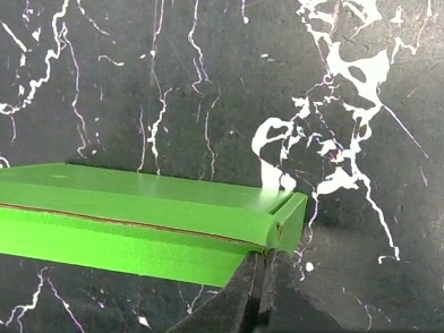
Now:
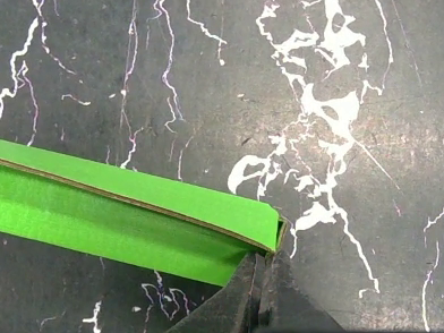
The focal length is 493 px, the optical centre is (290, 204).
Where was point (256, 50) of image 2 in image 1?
[281, 5]
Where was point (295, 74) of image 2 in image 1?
[321, 31]
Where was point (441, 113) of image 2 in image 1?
out of view
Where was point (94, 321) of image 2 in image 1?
hidden
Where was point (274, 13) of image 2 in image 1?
out of view
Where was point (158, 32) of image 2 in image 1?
out of view
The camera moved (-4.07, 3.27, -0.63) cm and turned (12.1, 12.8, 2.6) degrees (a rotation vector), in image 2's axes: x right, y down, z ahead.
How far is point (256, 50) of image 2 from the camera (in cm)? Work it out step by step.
Same point in image 1: (281, 5)
Lens distortion: small
Corrected for the turn = (281, 5) rotated by (-12.1, -12.8, -2.6) degrees = (166, 117)
Parallax in x = 166 - 256 = -90 px
Pixels from centre = 166 - 290 = -124 px
Depth = (focal length × move right - pixels from centre × move ahead) / parallax = (493 × (-4.07) - (-124) × (-0.63)) / (-90) = (-2006.51 - 78.12) / (-90) = -2084.63 / (-90) = 23.2 cm
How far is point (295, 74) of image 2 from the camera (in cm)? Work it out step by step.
Same point in image 1: (321, 31)
Lens distortion: small
Corrected for the turn = (321, 31) rotated by (-12.1, -12.8, -2.6) degrees = (206, 142)
Parallax in x = 206 - 295 = -89 px
Pixels from centre = 206 - 290 = -84 px
Depth = (focal length × move right - pixels from centre × move ahead) / parallax = (493 × (-4.07) - (-84) × (-0.63)) / (-89) = (-2006.51 - 52.92) / (-89) = -2059.43 / (-89) = 23.1 cm
